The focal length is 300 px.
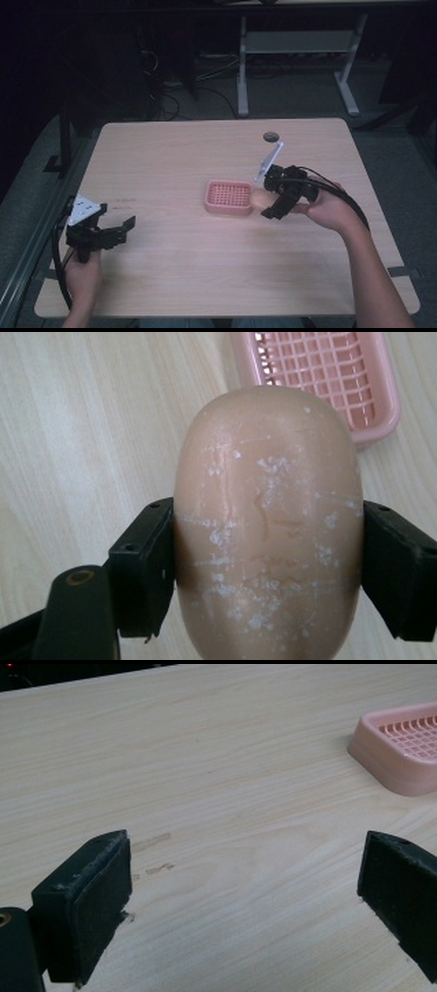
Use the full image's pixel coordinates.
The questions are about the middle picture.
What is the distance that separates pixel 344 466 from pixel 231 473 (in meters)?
0.030

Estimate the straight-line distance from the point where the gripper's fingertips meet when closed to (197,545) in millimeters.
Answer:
42

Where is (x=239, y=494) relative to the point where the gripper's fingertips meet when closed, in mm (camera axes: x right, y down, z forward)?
(-10, -7, -40)

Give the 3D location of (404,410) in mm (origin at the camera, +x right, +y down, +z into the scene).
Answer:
(133, -61, 204)

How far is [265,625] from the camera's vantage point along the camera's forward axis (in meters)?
0.071

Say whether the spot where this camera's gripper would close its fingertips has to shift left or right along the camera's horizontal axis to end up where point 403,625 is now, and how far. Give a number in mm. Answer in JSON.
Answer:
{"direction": "right", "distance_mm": 28}

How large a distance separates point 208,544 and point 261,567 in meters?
0.014

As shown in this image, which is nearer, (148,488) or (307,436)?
(307,436)

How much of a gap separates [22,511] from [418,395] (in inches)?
11.04

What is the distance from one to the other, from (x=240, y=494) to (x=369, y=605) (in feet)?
0.575

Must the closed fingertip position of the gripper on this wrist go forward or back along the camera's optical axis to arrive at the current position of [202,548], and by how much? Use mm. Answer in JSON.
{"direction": "back", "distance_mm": 37}

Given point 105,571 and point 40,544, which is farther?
point 40,544

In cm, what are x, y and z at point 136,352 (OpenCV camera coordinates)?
(-5.4, -9.7, 20.2)

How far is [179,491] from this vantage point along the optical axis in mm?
81

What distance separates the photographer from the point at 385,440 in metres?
0.202

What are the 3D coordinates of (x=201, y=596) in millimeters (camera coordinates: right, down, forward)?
(-4, 26, 77)

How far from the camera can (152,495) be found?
0.644ft

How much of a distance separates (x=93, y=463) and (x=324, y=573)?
0.554ft

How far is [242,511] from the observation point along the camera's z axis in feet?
0.233

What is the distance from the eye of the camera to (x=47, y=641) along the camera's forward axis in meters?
0.050

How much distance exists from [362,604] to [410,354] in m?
0.182

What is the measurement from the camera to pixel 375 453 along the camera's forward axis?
20.2cm

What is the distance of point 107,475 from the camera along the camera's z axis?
7.73 inches

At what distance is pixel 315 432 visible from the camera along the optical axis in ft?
0.243

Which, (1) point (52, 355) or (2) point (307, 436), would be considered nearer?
(2) point (307, 436)
